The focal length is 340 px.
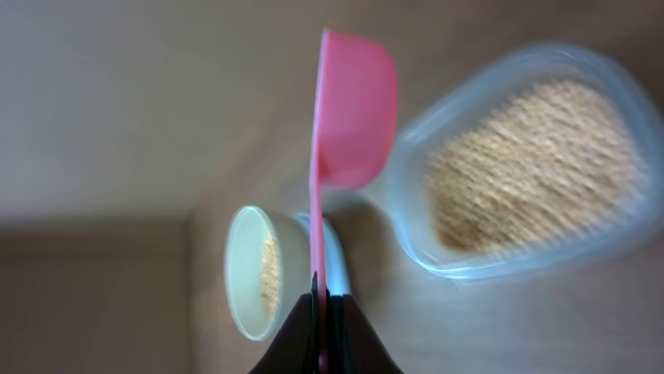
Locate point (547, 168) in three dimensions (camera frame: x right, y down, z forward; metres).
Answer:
(0.143, -0.012, 0.219)

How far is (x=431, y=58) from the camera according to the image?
34.0cm

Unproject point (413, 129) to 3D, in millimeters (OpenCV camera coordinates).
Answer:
(66, -44, 260)

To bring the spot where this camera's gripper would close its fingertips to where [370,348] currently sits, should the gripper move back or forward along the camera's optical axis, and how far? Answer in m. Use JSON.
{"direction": "back", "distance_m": 0.032}

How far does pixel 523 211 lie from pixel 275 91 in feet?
1.663

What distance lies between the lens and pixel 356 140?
133 millimetres

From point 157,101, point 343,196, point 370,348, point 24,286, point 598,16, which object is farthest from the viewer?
point 24,286

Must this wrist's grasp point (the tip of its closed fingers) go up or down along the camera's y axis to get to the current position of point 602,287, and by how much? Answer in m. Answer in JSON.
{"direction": "down", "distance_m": 0.031}

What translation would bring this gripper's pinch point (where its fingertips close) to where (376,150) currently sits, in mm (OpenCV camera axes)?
(19, -50, 41)

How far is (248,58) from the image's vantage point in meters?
0.548

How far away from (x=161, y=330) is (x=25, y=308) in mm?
344

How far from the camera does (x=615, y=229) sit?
158mm

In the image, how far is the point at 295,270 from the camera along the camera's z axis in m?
0.385

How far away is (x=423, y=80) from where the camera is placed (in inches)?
13.64

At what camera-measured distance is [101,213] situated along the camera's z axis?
976 mm

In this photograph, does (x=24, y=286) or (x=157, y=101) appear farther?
(x=24, y=286)

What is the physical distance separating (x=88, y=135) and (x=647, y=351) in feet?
2.683

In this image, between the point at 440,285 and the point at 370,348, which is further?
the point at 440,285

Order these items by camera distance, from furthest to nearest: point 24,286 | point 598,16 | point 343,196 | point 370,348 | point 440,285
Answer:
point 24,286 → point 343,196 → point 440,285 → point 598,16 → point 370,348

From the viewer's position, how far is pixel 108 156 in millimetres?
722

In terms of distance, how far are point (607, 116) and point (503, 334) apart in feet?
0.580

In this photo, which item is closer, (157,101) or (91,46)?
(91,46)

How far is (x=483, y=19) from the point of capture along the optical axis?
294 mm

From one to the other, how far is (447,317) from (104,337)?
103.0cm

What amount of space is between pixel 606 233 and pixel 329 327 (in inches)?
6.16

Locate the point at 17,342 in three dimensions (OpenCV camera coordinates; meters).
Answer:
(-0.796, 0.398, 0.855)

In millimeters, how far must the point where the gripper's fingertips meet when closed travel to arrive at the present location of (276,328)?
322
